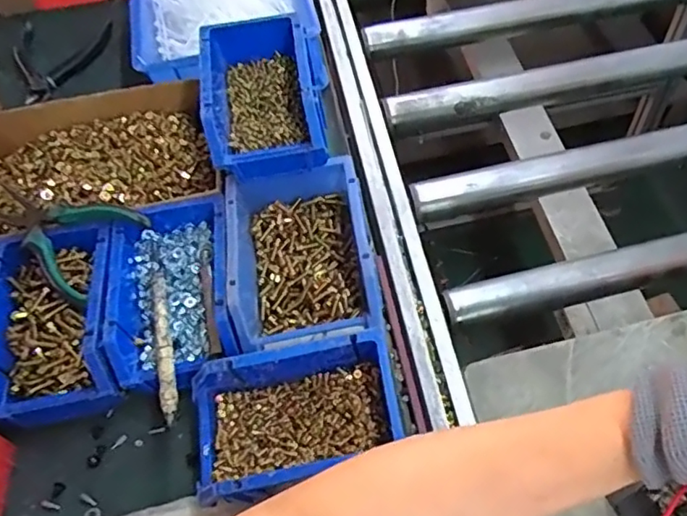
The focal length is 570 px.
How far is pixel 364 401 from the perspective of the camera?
1.525 ft

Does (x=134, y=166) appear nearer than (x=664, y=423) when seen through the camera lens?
No

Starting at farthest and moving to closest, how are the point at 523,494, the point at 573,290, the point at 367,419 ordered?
1. the point at 573,290
2. the point at 367,419
3. the point at 523,494

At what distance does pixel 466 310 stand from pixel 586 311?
295mm

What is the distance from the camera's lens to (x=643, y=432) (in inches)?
9.19

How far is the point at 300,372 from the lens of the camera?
49.8 centimetres

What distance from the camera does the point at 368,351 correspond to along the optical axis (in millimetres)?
480

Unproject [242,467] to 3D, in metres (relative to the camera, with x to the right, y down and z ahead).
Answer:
(-0.075, 0.161, 0.450)

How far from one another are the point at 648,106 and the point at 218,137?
1001 millimetres

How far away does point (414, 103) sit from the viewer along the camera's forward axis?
0.750 meters

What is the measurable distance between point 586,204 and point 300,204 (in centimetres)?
54.6

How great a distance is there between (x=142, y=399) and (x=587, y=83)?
66.0 cm

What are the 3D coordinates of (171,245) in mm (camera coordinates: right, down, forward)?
(-159, -11, 571)

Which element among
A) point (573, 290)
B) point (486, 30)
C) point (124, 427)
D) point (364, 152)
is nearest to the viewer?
point (124, 427)

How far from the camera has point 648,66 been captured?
75.0 cm

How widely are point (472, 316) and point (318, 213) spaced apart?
190mm

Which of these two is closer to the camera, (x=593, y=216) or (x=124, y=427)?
(x=124, y=427)

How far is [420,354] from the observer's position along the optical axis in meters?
0.545

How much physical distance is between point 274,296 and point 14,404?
221 millimetres

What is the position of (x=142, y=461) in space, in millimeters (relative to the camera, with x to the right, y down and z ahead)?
(-164, 170, 501)

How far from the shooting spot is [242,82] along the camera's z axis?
0.610 m

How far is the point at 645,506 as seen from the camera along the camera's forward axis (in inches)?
16.74

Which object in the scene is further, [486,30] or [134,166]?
[486,30]
